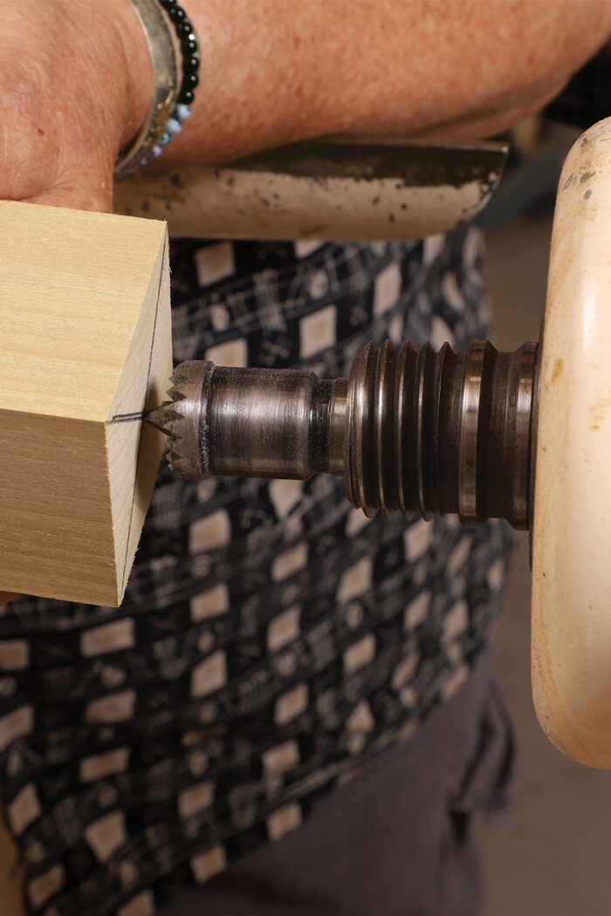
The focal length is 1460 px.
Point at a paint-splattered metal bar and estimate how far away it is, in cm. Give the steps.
Location: (321, 193)
Endpoints: (115, 203), (497, 179)
Span in the image = sqrt((497 - 115)^2 + (203 - 179)^2) = 383 px
Physical span ≈ 9.1 cm
Depth = focal length * physical span / span in the image = 1460 * 9.1 / 383 = 34.7 cm
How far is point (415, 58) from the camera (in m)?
0.347
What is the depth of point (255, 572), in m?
0.413
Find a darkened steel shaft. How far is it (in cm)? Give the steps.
Location: (371, 428)
Endpoints: (156, 418), (531, 437)
Span in the image = sqrt((531 - 156)^2 + (437 - 418)^2) = 375 px
Physical span ≈ 6.8 cm
Depth = focal length * physical span / span in the image = 1460 * 6.8 / 375 = 26.5 cm
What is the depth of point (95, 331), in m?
0.257
